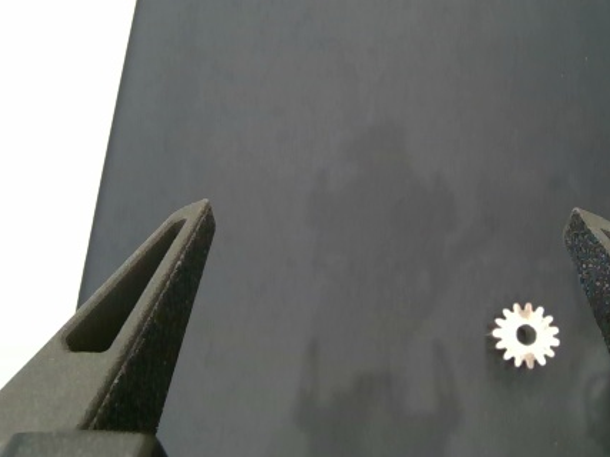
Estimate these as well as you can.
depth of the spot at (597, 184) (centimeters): 39.9
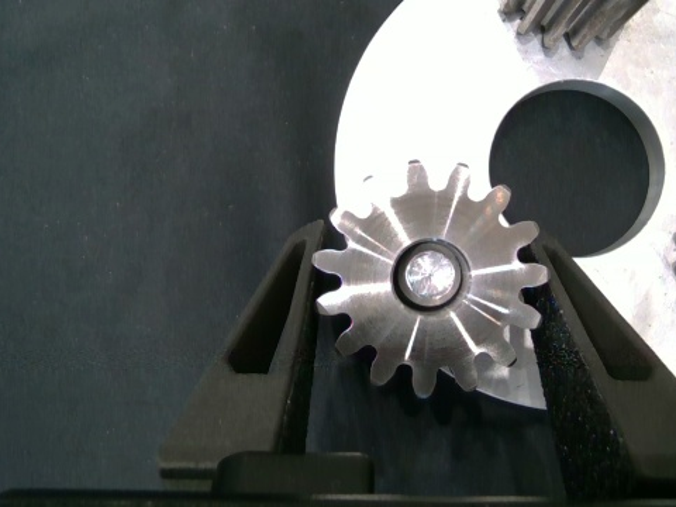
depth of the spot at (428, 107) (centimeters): 12.9
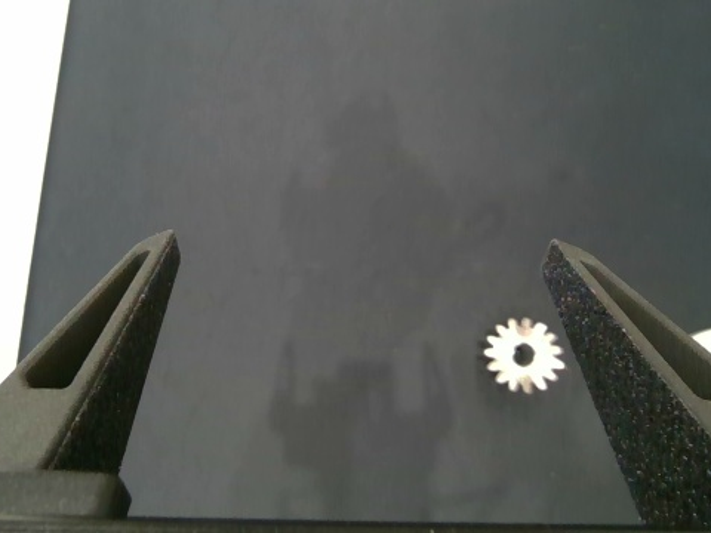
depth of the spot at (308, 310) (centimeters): 38.1
